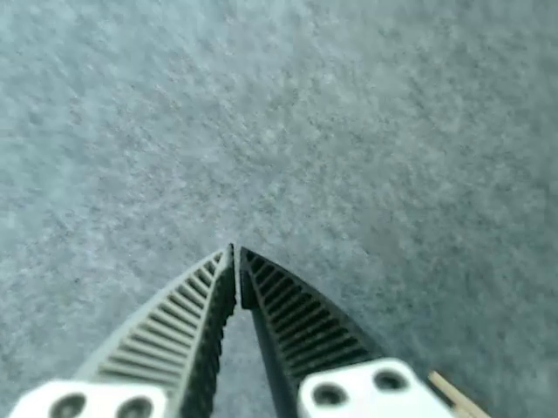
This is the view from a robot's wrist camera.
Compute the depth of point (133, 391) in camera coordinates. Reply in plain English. Point (133, 391) lies at roughly 0.072 m from the camera.
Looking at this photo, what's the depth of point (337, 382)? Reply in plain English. The distance between the lens and point (337, 382) is 0.074 m.
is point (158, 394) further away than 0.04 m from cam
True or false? True.
